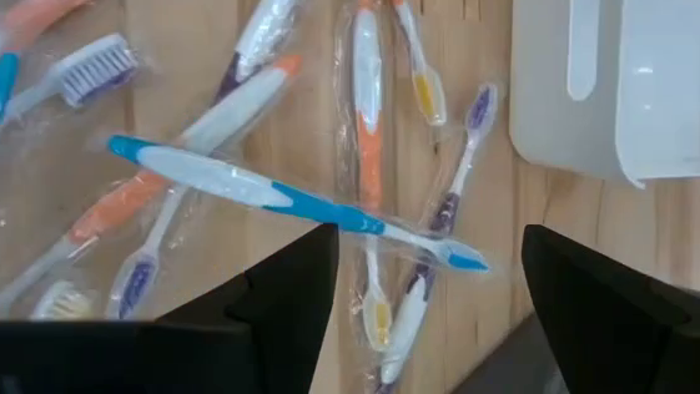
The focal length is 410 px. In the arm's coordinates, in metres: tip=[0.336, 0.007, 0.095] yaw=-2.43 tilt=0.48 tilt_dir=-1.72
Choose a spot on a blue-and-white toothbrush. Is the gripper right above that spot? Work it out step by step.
Blue-and-white toothbrush: pixel (295, 200)
Going straight down, the gripper lands at: (337, 197)
Error right in the image ~ -0.025 m
Error up in the image ~ 0.002 m
Image right, in the arm's axes = (cos(yaw), sin(yaw)) = (cos(-2.43), sin(-2.43)) = (-0.757, -0.653)
Image up, in the arm's axes = (-sin(yaw), cos(yaw)) = (0.653, -0.757)
Move = error right * image right + error up * image up = -0.025 * (-0.757, -0.653) + 0.002 * (0.653, -0.757) = (0.020, 0.015) m
New position = tip + move = (0.336, 0.007) + (0.020, 0.015) = (0.356, 0.022) m
Distance to move = sqrt(0.020**2 + 0.015**2) = 0.025 m
Lined up (within 0.02 m)? 0.025 >= 0.02, so no
